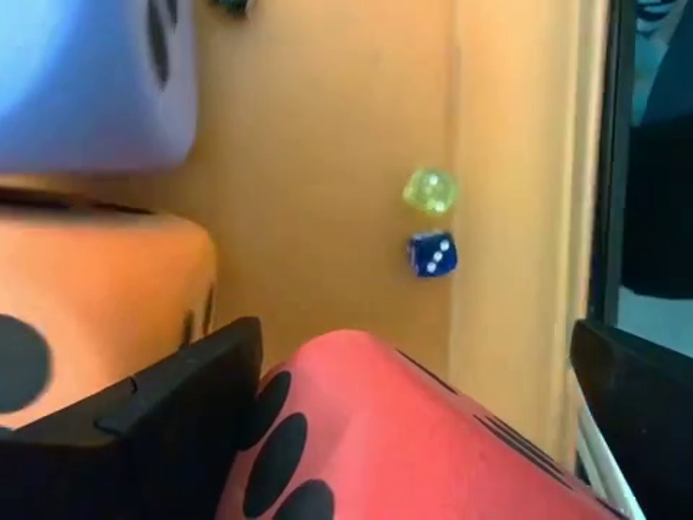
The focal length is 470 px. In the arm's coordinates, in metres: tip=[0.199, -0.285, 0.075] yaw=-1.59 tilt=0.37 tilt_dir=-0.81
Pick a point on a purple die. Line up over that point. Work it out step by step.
Purple die: at (45, 80)
Where the gripper would land: (416, 345)
Offset right in the picture ≈ -0.068 m
Offset up in the picture ≈ 0.052 m
Picture right, in the arm's axes = (cos(yaw), sin(yaw)) = (cos(-1.59), sin(-1.59)) = (-0.019, -1.000)
Picture up, in the arm's axes = (-sin(yaw), cos(yaw)) = (1.000, -0.019)
Move = offset right * picture right + offset up * picture up = -0.068 * (-0.019, -1.000) + 0.052 * (1.000, -0.019) = (0.053, 0.067) m
Target = tip + move = (0.199, -0.285) + (0.053, 0.067) = (0.252, -0.218) m
Distance to move = sqrt(0.053^2 + 0.067^2) = 0.085 m
Already lined up (within 0.02 m)? 0.085 >= 0.02, so no
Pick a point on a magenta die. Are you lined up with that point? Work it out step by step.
Magenta die: at (399, 432)
Where the gripper would land: (416, 345)
Offset right in the picture ≈ -0.019 m
Offset up in the picture ≈ 0.002 m
Picture right, in the arm's axes = (cos(yaw), sin(yaw)) = (cos(-1.59), sin(-1.59)) = (-0.019, -1.000)
Picture up, in the arm's axes = (-sin(yaw), cos(yaw)) = (1.000, -0.019)
Move = offset right * picture right + offset up * picture up = -0.019 * (-0.019, -1.000) + 0.002 * (1.000, -0.019) = (0.002, 0.019) m
Target = tip + move = (0.199, -0.285) + (0.002, 0.019) = (0.201, -0.266) m
Distance to move = sqrt(0.002^2 + 0.019^2) = 0.019 m
Lined up (within 0.02 m)? 0.019 < 0.02, so yes
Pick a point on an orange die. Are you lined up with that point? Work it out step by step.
Orange die: at (45, 312)
Where the gripper would land: (416, 345)
Offset right in the picture ≈ -0.069 m
Offset up in the picture ≈ 0.015 m
Picture right, in the arm's axes = (cos(yaw), sin(yaw)) = (cos(-1.59), sin(-1.59)) = (-0.019, -1.000)
Picture up, in the arm's axes = (-sin(yaw), cos(yaw)) = (1.000, -0.019)
Move = offset right * picture right + offset up * picture up = -0.069 * (-0.019, -1.000) + 0.015 * (1.000, -0.019) = (0.016, 0.069) m
Target = tip + move = (0.199, -0.285) + (0.016, 0.069) = (0.215, -0.216) m
Distance to move = sqrt(0.016^2 + 0.069^2) = 0.071 m
Lined up (within 0.02 m)? 0.071 >= 0.02, so no
